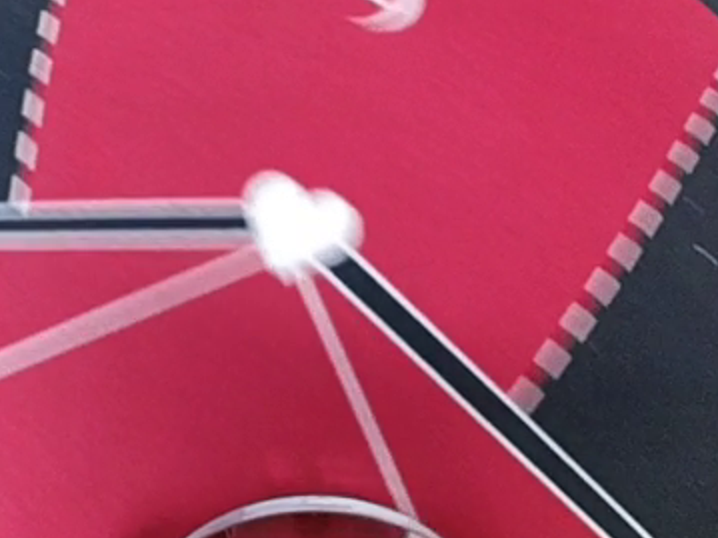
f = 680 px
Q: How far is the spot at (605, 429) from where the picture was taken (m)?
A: 0.107 m.
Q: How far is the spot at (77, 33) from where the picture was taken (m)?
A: 0.105 m.
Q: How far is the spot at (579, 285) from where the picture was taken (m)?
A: 0.109 m.
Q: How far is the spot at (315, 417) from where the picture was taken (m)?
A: 0.102 m.
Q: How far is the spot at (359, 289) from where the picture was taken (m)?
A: 0.105 m.
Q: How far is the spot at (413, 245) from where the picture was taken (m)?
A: 0.107 m.
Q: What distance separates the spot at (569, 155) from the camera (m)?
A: 0.112 m.
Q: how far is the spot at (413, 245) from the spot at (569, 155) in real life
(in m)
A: 0.032 m.
